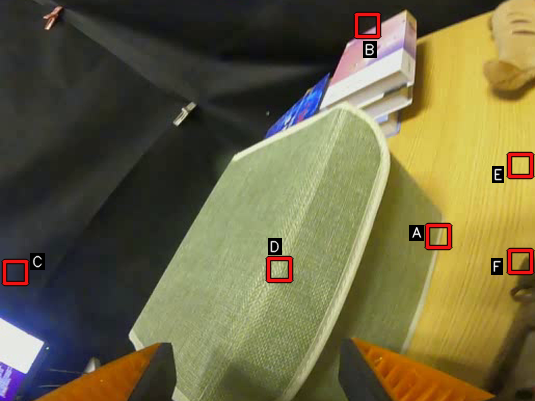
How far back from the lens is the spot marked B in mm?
The estimated depth of the spot marked B from the camera is 676 millimeters.
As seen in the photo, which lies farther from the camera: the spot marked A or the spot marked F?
In this photo, of the spot marked A and the spot marked F, the more distant one is the spot marked A.
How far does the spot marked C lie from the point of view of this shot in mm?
Seen from the camera, the spot marked C lies at a depth of 794 millimeters.
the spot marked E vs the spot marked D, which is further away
From the camera's viewpoint, the farther of the spot marked E and the spot marked D is the spot marked E.
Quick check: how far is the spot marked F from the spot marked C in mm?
Measured point to point, the spot marked F and the spot marked C are 1132 millimeters apart.
